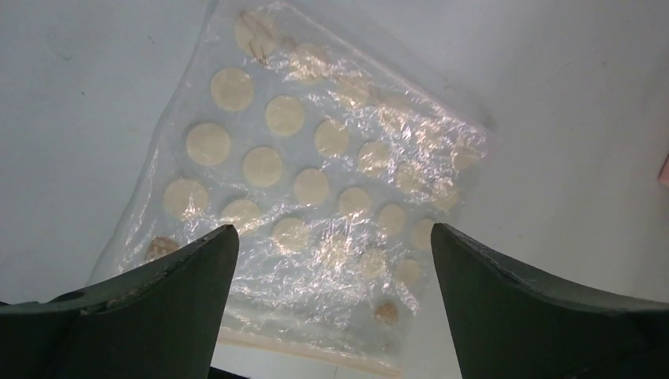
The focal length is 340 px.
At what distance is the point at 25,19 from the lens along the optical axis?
0.191m

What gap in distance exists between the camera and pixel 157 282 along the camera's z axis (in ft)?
0.282

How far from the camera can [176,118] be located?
228 mm

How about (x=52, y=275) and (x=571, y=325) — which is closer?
(x=571, y=325)

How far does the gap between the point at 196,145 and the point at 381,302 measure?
0.213 meters

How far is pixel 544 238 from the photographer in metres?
0.388

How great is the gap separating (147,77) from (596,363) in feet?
0.828

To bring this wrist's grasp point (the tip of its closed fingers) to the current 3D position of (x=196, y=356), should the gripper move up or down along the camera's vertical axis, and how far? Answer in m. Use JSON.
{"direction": "down", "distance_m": 0.034}

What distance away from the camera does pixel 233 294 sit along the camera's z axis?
0.266 meters

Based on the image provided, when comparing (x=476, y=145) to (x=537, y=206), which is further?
(x=537, y=206)

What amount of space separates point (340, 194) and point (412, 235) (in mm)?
86

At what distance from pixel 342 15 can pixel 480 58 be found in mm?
137

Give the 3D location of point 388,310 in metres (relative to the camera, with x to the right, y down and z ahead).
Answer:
(0.050, 0.116, 0.326)

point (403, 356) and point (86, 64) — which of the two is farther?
point (403, 356)

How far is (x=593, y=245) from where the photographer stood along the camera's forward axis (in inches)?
16.72

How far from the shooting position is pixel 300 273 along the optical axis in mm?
285

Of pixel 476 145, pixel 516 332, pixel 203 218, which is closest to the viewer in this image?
pixel 516 332

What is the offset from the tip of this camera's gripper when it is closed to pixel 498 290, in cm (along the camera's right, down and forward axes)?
(4.4, 0.7, -6.1)

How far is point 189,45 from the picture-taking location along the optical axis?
22.2 centimetres

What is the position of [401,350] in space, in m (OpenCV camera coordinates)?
(0.066, 0.162, 0.341)

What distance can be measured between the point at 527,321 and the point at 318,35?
234 millimetres

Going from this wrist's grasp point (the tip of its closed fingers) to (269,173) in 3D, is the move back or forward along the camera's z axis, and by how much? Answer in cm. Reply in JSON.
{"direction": "forward", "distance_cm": 11.0}

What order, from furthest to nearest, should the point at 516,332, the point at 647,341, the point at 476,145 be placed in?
the point at 476,145, the point at 516,332, the point at 647,341

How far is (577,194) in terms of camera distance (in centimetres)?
39.4

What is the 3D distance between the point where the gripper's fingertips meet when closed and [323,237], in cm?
13.8

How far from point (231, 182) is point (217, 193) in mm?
13

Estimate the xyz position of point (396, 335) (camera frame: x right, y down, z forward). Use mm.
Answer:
(59, 145, 335)
